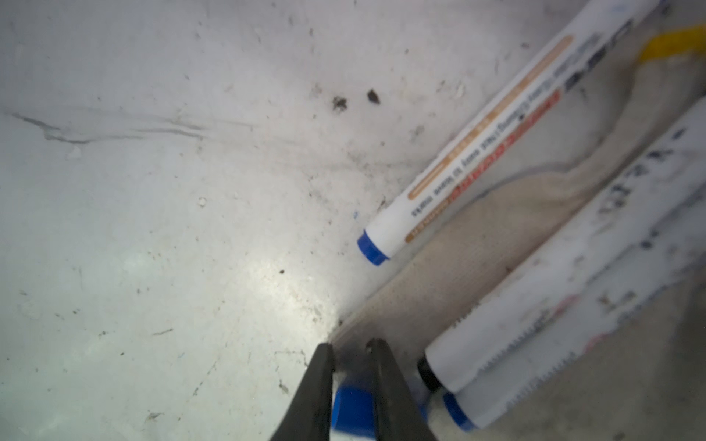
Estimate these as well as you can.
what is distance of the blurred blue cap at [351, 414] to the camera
9 cm.
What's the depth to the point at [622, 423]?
Looks like 8 cm.
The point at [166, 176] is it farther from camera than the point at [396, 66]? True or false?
True.
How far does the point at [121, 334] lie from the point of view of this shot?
It's roughly 13 cm from the lens.
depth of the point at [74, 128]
Around 12 cm.
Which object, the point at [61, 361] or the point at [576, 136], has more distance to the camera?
The point at [61, 361] is the more distant one.
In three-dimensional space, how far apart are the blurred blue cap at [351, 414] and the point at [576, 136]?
My estimate is 12 cm.
